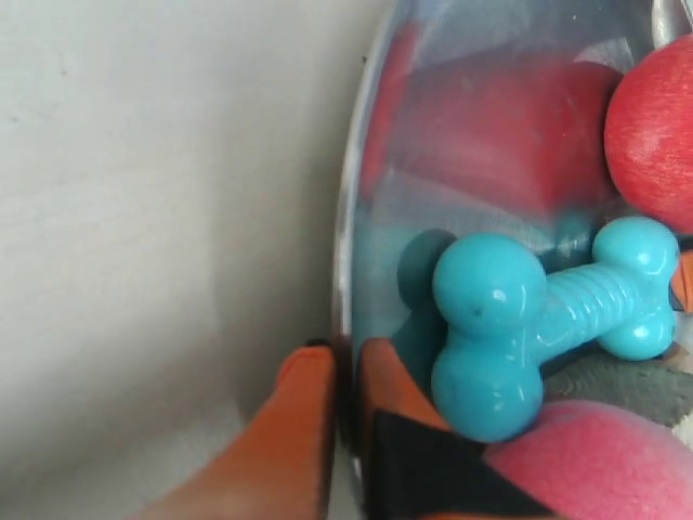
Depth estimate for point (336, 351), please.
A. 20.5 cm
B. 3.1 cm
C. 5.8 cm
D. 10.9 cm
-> D. 10.9 cm
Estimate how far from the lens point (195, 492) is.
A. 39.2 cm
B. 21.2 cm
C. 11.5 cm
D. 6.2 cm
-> D. 6.2 cm
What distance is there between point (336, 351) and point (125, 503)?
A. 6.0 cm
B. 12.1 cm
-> A. 6.0 cm
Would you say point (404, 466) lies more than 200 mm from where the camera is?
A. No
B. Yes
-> A. No
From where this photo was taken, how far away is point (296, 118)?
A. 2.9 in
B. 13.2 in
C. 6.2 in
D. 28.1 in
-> C. 6.2 in
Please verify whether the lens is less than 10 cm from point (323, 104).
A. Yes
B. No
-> B. No
